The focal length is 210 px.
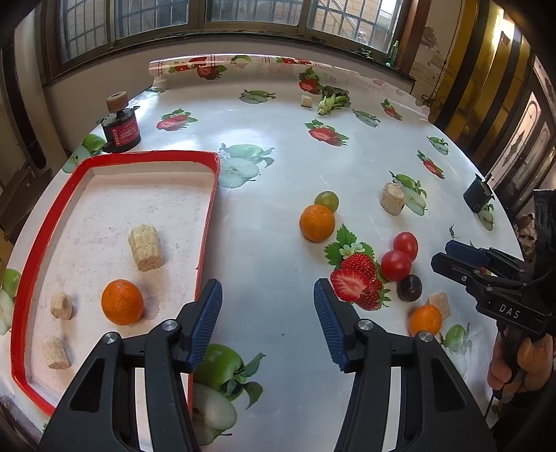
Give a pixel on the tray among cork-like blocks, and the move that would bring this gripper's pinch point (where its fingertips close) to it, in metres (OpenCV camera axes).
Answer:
(179,208), offset (-0.091, -0.055, 0.080)

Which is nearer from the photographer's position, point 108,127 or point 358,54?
point 108,127

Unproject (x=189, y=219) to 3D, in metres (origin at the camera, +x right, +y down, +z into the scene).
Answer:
(-0.077, -0.009, 0.204)

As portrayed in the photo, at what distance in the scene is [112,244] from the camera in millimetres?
175

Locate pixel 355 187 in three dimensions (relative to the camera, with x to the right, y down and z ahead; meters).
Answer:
(0.118, -0.054, 0.265)

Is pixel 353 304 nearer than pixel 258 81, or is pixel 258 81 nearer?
pixel 353 304

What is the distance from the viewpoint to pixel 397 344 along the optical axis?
6.6 cm

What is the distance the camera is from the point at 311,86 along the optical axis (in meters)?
0.471

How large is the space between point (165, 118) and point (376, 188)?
378mm

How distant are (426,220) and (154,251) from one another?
1.114ft

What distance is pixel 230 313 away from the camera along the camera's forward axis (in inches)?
6.26

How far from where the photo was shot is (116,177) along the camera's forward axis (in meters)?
0.227

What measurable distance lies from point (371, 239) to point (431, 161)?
352 millimetres

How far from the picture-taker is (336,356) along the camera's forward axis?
2.85 inches

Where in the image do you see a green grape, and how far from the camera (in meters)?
[326,201], 0.214 meters

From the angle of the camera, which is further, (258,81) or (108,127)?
(258,81)

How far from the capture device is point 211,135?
29.8 centimetres

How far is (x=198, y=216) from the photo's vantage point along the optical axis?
0.682ft

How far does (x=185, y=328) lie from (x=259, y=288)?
4.08 inches

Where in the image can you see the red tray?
(45, 244)
